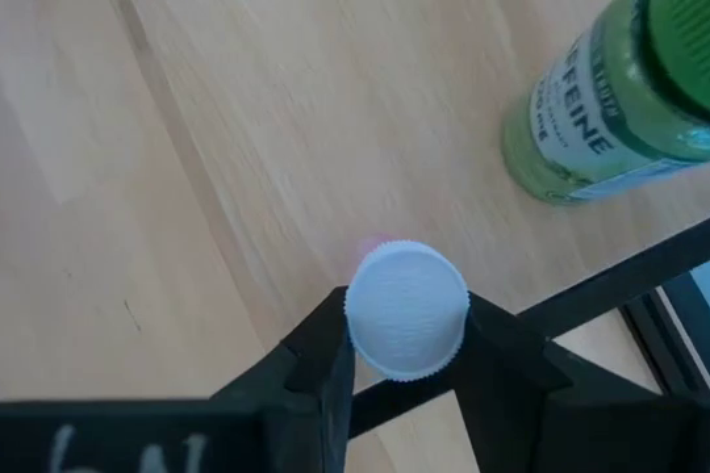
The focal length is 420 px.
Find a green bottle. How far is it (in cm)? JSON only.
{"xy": [652, 104], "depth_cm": 8.7}
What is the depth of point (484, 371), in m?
0.076
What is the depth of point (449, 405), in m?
0.292
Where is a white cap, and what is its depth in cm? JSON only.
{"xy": [406, 300], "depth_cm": 8.6}
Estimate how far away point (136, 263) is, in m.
0.297
